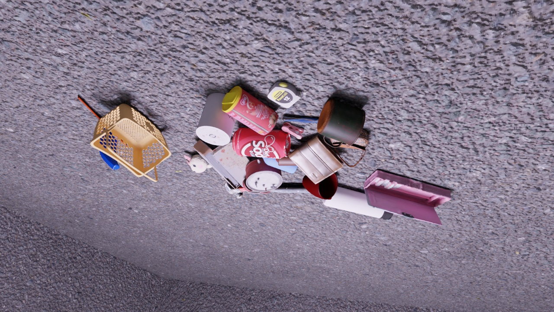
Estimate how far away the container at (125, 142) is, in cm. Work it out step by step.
Edges: (100, 118), (164, 160)
Real span across the line of sight ≈ 20.7 cm
Apparent span = √((164 - 100)² + (160 - 118)²) = 77 px
Focal length ≈ 400 px
Distance = focal length · real span / apparent span = 400 · 20.7 / 77 = 107.5 cm
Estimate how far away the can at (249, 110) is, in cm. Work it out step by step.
Edges: (225, 95), (273, 127)
Real span across the line of sight ≈ 13.6 cm
Apparent span = √((273 - 225)² + (127 - 95)²) = 58 px
Distance = focal length · real span / apparent span = 400 · 13.6 / 58 = 93.8 cm
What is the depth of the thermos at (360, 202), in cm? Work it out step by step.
Edges: (323, 200), (391, 217)
Real span across the line of sight ≈ 22.6 cm
Apparent span = √((391 - 323)² + (217 - 200)²) = 70 px
Distance = focal length · real span / apparent span = 400 · 22.6 / 70 = 129.1 cm
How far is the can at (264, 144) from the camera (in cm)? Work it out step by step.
Edges: (231, 141), (290, 145)
Real span across the line of sight ≈ 15.4 cm
Apparent span = √((290 - 231)² + (145 - 141)²) = 59 px
Distance = focal length · real span / apparent span = 400 · 15.4 / 59 = 104.4 cm
